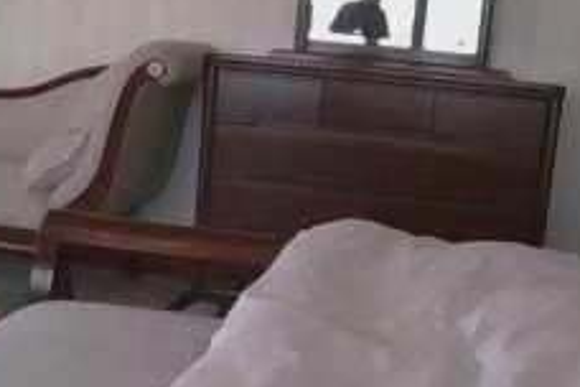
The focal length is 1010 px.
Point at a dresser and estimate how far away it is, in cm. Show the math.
Position in the image: (311, 138)
Opposite edges: (201, 139), (554, 159)
Size in pixels = √((554 − 201)² + (159 − 139)²) = 354 px
Actual size ≈ 112.4 cm
Depth = focal length × actual size ÷ size in pixels = 1010 × 112.4 ÷ 354 = 320.7 cm
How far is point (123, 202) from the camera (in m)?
3.246
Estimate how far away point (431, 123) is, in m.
3.162
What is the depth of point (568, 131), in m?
3.555
